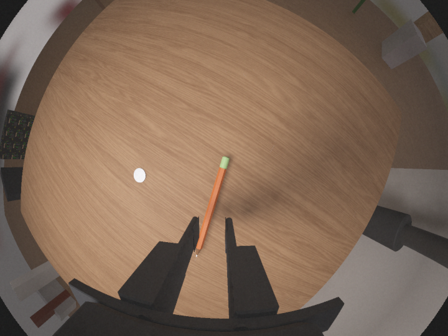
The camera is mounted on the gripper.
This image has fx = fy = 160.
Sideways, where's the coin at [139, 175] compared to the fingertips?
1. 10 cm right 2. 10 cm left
2
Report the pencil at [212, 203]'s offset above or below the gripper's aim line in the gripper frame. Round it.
2 cm up
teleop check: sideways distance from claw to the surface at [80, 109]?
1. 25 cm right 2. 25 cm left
2
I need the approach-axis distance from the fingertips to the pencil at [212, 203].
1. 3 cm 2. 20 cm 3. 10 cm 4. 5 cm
1
